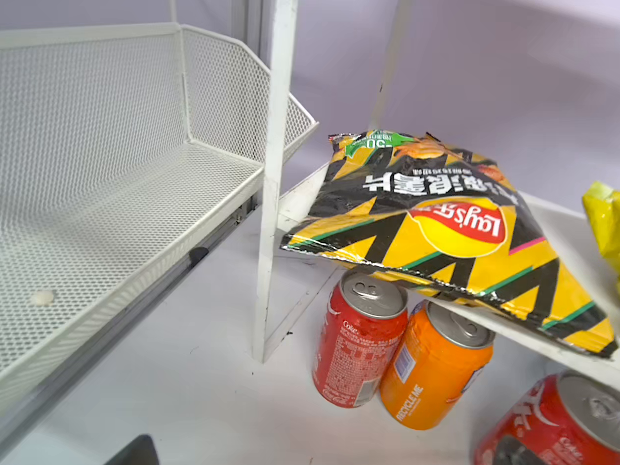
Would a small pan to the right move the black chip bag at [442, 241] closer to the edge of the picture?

no

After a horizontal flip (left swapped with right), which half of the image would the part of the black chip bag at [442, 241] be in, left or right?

left

